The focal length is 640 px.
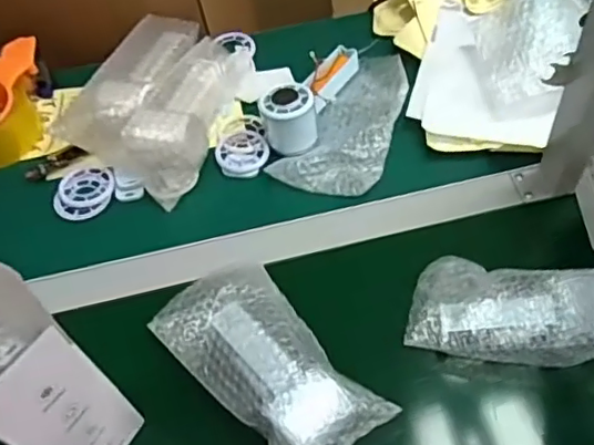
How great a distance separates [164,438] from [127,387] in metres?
0.070

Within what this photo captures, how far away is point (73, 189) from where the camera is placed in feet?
2.322

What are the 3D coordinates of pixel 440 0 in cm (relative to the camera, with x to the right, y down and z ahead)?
(17.6, -27.2, 77.7)

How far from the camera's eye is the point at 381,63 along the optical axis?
0.751 meters

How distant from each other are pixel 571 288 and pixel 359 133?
10.90 inches

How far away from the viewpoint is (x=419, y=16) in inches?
30.52

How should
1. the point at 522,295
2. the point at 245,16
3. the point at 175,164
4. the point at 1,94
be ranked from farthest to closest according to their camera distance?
the point at 245,16, the point at 1,94, the point at 175,164, the point at 522,295

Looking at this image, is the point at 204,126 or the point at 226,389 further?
the point at 204,126

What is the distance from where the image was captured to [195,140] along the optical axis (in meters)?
0.686

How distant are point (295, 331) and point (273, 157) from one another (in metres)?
0.229

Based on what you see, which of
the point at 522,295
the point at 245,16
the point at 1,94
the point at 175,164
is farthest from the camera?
the point at 245,16

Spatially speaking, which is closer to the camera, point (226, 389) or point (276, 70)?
point (226, 389)

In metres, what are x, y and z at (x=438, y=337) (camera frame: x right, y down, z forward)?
(0.124, 0.100, 0.548)

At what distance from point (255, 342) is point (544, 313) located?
244mm

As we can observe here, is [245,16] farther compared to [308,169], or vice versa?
[245,16]

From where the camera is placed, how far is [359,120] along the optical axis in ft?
2.285

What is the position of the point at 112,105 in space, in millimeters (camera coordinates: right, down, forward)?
(-187, -120, 689)

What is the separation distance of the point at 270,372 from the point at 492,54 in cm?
41.8

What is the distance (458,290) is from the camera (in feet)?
1.921

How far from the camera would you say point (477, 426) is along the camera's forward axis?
1.182m

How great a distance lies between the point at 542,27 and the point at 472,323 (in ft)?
1.129

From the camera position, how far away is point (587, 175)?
0.568 meters

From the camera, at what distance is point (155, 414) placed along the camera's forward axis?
0.711 meters
